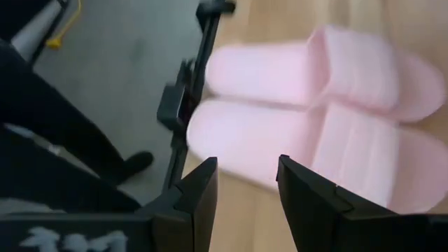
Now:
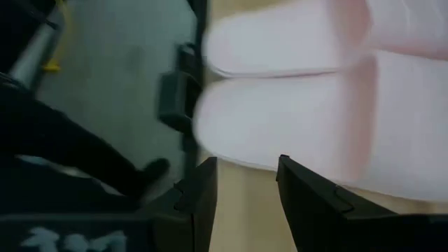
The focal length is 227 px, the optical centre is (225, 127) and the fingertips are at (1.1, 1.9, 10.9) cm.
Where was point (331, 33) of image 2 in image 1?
[304, 78]
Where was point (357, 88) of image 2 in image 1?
[313, 125]
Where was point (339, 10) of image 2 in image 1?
[313, 62]
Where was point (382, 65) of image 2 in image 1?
[330, 112]
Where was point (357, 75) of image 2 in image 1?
[315, 115]
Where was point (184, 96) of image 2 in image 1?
[180, 104]
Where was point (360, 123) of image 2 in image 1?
[310, 152]
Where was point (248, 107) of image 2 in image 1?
[232, 123]
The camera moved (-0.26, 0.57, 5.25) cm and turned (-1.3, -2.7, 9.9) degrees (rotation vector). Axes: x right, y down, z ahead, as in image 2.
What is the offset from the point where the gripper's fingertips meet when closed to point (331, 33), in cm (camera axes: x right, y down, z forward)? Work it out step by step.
Same point in image 1: (304, 78)
Lens distortion: small
With the camera's turn undone = (304, 78) rotated by (1.3, 2.7, -9.9) degrees = (306, 58)
Parallax in x = 306 - 331 = -25 px
Pixels from centre = 306 - 225 = 81 px
Depth = (focal length * move right - pixels from centre * move ahead) / parallax = (227 * (-0.26) - 81 * 5.25) / (-25) = (-59.02 - 425.25) / (-25) = -484.27 / (-25) = 19.4 cm
Right of the camera ≈ 9.2 cm
Down from the camera ≈ -8.2 cm
From the fingertips = (right, down, depth) - fingertips = (9.2, -8.2, 19.4) - (1.1, 1.9, 10.9) = (8.1, -10.1, 8.5) cm
Between the fingers? no
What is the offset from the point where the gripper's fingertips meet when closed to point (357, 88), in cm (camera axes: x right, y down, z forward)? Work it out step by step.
Same point in image 1: (313, 125)
Lens distortion: small
With the camera's turn undone = (313, 125) rotated by (1.3, 2.7, -9.9) degrees = (323, 103)
Parallax in x = 323 - 357 = -34 px
Pixels from centre = 323 - 225 = 98 px
Depth = (focal length * move right - pixels from centre * move ahead) / parallax = (227 * (-0.26) - 98 * 5.25) / (-34) = (-59.02 - 514.5) / (-34) = -573.52 / (-34) = 16.9 cm
Right of the camera ≈ 10.0 cm
Down from the camera ≈ -2.9 cm
From the fingertips = (right, down, depth) - fingertips = (10.0, -2.9, 16.9) - (1.1, 1.9, 10.9) = (8.9, -4.8, 6.0) cm
Between the fingers? no
